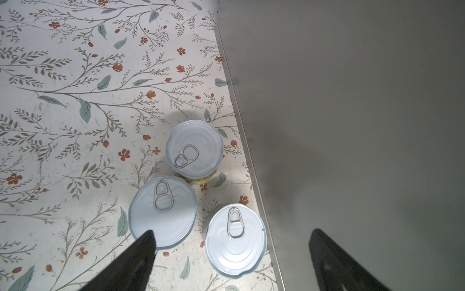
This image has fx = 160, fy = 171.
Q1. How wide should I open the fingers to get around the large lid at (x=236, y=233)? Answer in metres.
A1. 0.073

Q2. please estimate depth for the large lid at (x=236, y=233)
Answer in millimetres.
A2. 195

